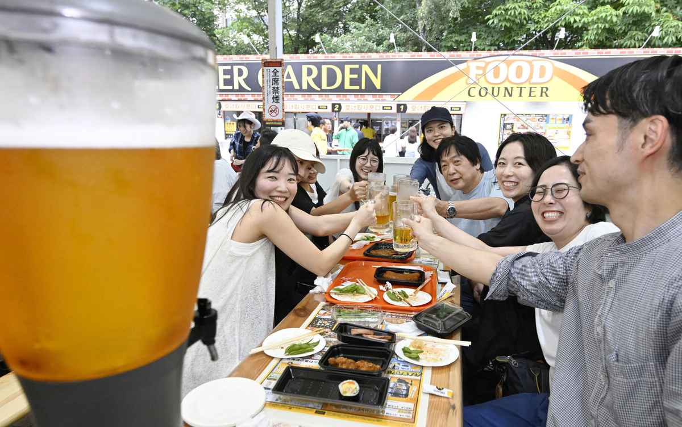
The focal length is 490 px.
[INFO] sensor-to-woman wearing beige bucket hat near (303, 201) distance (centimetres): 247
[INFO] the orange tray near (371, 282) camera range (centimetres): 181
[INFO] far object the chopsticks near (286, 341) vs the food tray near (329, 386): chopsticks
[INFO] estimated depth of the white plate near (289, 335) (centimetres): 134
[INFO] the plate of food near (426, 352) vs the point at (92, 0) farther: plate of food near (426, 352)
